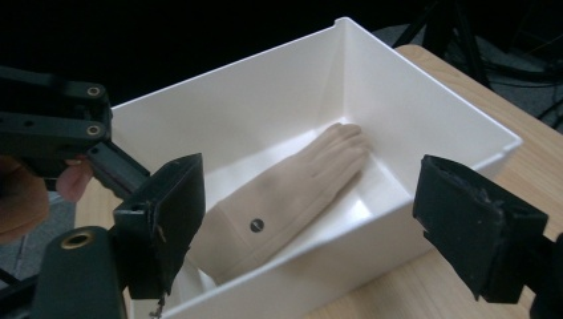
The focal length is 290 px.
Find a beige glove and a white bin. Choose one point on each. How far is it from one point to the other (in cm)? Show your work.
Beige glove: pixel (292, 190), depth ≈ 31.9 cm
White bin: pixel (424, 113), depth ≈ 25.0 cm
Offset in the image plane ≈ 13.4 cm
Depth offset = 31.9 − 25.0 = 6.9 cm
Distance = √(offset in the image plane² + depth offset²) = √(13.4² + 6.9²) = 15.1 cm
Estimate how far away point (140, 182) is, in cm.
12.2
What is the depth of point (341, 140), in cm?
34.7
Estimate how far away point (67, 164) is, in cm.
14.2
